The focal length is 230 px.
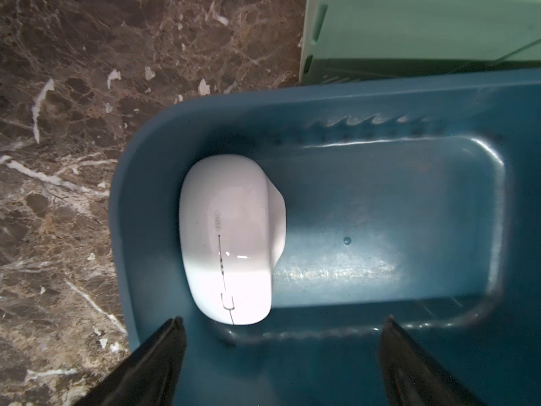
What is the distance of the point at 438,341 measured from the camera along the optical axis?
159 millimetres

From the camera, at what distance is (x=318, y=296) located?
16.9 cm

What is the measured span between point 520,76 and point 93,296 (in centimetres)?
28.0

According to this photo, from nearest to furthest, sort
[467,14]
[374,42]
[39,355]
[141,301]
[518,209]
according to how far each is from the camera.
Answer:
[467,14] < [374,42] < [141,301] < [518,209] < [39,355]

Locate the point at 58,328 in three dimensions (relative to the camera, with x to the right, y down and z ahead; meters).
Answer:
(-0.169, 0.094, 0.189)

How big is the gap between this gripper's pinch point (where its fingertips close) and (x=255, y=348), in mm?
93

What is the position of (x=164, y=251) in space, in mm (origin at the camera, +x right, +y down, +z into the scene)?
(-60, 26, 133)

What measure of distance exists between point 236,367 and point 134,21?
224 mm

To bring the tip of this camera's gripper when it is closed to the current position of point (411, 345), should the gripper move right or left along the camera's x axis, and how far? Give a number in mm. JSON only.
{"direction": "right", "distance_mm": 44}

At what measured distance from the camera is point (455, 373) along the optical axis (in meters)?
0.139

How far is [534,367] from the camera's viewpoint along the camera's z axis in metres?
0.130

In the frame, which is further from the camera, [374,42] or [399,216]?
[399,216]

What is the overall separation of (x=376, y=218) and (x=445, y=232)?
0.051 metres

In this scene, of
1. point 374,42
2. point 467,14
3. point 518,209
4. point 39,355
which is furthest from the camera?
point 39,355

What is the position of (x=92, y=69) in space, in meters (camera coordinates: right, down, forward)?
(-0.119, -0.084, 0.157)

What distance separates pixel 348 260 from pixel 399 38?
4.97 inches

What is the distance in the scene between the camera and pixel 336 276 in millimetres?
166

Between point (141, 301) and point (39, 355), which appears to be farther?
point (39, 355)

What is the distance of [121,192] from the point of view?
10.0 centimetres

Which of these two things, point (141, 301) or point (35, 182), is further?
point (35, 182)

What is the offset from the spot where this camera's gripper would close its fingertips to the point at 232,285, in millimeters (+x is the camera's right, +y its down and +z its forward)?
(-27, -3, 44)

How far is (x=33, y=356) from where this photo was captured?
0.194 m

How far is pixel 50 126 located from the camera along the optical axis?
16.5 cm

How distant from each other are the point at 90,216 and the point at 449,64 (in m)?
0.236

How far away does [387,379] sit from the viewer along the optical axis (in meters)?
0.089

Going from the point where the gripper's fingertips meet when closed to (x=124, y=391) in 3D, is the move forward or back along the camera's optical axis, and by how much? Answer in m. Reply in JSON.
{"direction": "back", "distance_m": 0.035}
